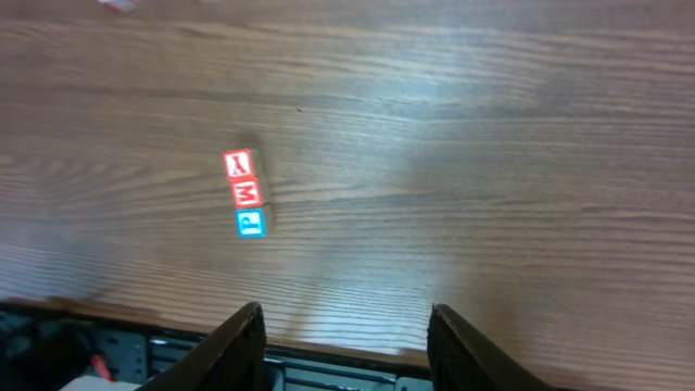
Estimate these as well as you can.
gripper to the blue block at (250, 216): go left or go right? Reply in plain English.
The blue block at (250, 216) is positioned to the gripper's left.
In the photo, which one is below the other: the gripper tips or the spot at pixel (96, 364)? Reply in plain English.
The spot at pixel (96, 364) appears below the gripper tips in the photo.
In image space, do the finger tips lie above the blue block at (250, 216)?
No.
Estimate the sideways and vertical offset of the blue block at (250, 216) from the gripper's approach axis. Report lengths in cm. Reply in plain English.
To center the blue block at (250, 216) on the tool axis, the gripper moves 10.2 centimetres left and 10.7 centimetres down.
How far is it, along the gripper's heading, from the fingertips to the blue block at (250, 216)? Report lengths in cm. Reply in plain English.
The fingertips would draw even with the blue block at (250, 216) after a forward move of 26.0 centimetres.
